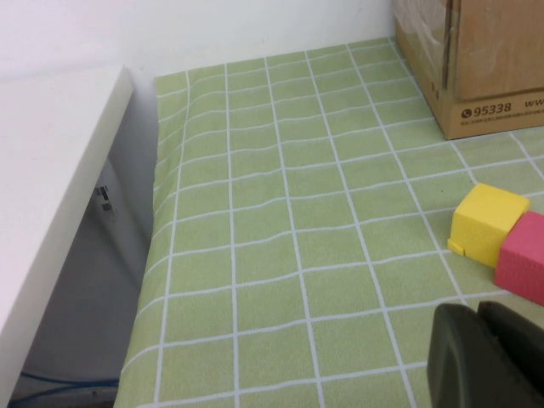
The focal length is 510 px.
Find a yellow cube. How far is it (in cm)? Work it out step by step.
Pixel: (490, 212)
Opposite edges: (466, 254), (502, 190)
Size in pixels = sqrt((502 - 466)^2 + (254 - 190)^2) = 73 px
Actual size: about 4.8 cm
Depth = focal length * actual size / size in pixels = 510 * 4.8 / 73 = 33.5 cm
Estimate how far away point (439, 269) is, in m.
0.342
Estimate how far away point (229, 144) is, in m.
0.497
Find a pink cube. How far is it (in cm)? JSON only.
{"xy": [520, 265], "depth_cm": 30.1}
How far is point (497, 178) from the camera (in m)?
0.398
